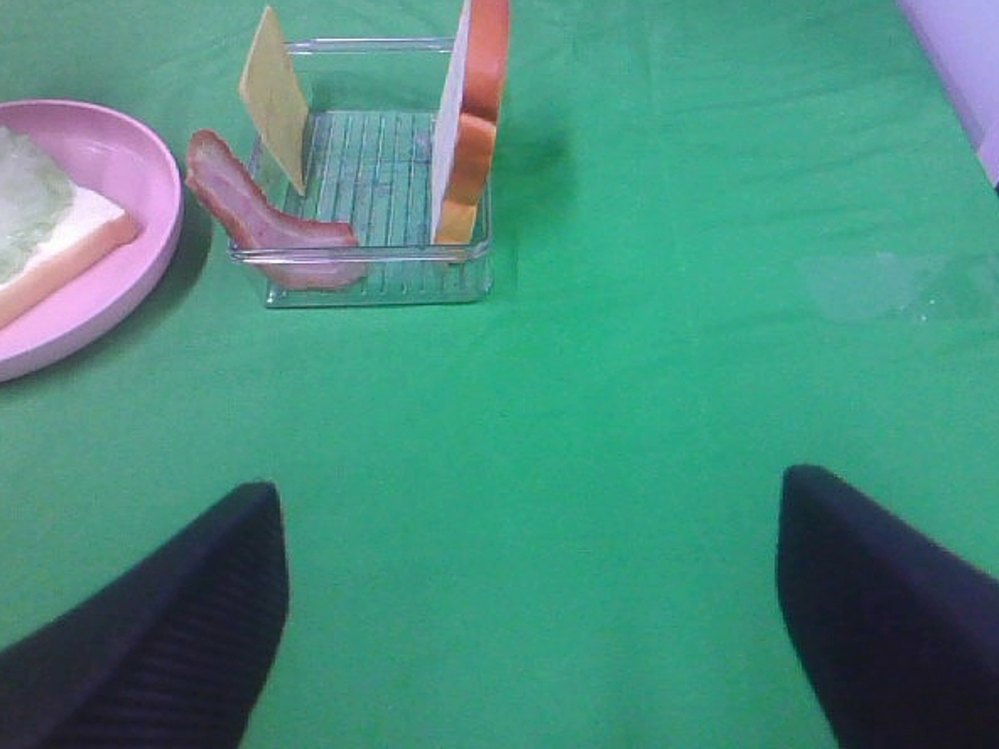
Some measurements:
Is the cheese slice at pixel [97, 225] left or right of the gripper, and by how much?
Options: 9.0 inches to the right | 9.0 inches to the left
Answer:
9.0 inches to the left
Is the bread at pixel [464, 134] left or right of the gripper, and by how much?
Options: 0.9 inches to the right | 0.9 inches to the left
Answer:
0.9 inches to the left
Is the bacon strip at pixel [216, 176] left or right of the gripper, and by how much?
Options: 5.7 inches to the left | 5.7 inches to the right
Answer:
5.7 inches to the left
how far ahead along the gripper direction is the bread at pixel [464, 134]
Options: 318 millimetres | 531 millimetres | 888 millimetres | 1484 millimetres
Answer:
318 millimetres
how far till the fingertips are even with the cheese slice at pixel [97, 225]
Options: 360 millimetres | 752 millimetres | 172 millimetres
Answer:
360 millimetres
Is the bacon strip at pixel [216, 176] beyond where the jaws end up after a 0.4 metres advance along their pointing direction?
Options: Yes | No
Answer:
No
